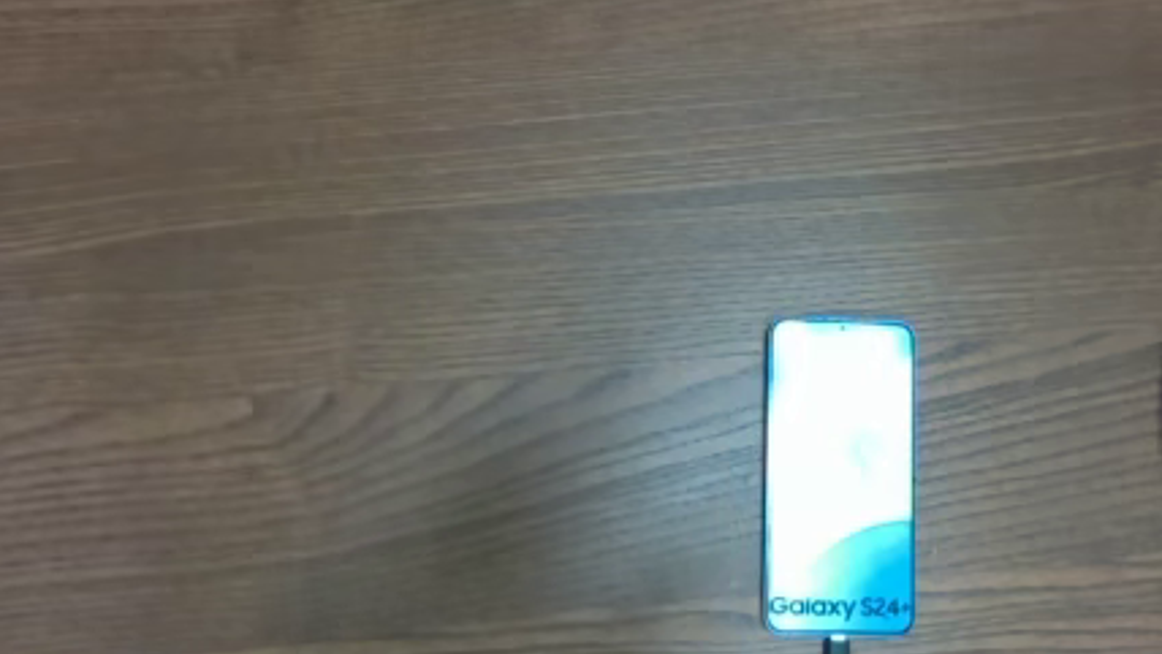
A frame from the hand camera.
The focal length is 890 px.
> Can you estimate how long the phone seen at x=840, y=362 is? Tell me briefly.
15.8 cm.
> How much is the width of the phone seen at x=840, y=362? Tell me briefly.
7.4 cm
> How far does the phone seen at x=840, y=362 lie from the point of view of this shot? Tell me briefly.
Close to 44.9 cm.
